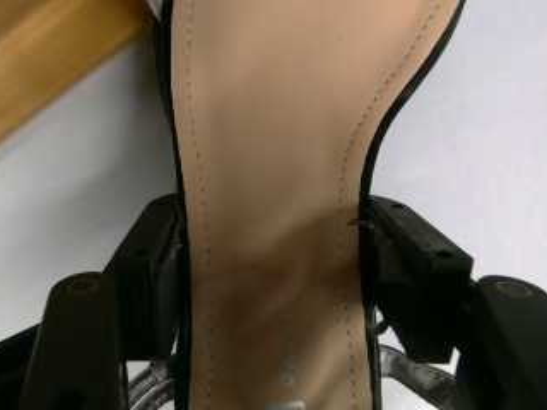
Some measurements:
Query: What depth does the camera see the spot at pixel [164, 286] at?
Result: 7.5 cm.
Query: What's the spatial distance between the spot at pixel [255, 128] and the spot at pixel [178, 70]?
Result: 2.2 cm.
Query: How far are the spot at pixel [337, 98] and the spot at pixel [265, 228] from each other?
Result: 3.5 cm.
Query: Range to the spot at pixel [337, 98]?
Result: 8.8 cm.
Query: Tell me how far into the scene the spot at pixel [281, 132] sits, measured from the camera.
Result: 8.8 cm.
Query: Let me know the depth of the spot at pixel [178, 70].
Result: 8.3 cm.
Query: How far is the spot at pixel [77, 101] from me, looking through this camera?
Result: 11.8 cm.
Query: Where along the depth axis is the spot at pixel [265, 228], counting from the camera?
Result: 9.0 cm.
